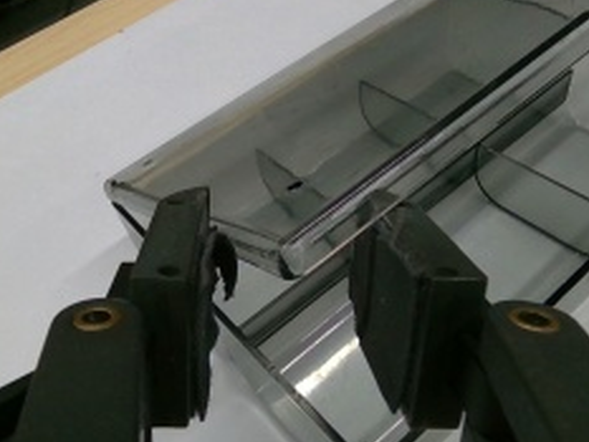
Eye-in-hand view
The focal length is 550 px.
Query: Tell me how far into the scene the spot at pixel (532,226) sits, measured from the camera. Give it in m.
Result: 0.216 metres
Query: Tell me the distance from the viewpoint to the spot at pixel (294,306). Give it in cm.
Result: 19.8 centimetres
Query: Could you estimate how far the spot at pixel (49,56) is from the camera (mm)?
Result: 382 millimetres
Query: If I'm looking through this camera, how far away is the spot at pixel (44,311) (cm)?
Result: 21.1 centimetres
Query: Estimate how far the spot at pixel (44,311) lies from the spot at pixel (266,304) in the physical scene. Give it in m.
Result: 0.091 metres
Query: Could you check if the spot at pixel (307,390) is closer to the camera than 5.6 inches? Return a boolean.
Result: False
